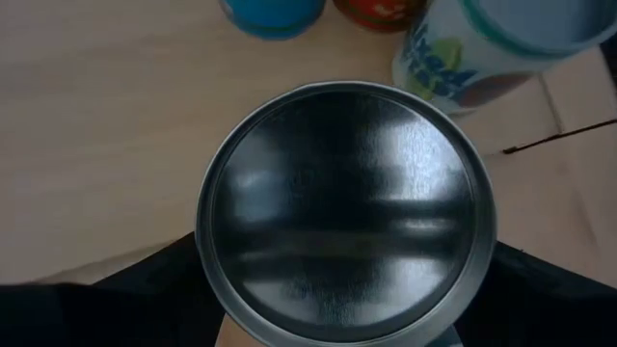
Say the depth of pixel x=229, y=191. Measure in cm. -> 6.9 cm.
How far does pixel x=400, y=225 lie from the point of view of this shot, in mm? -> 67 mm.
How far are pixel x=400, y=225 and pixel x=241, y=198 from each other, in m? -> 0.035 m.
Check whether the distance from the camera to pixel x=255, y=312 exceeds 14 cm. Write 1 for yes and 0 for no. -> 0
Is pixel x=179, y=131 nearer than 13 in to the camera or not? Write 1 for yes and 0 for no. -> 1
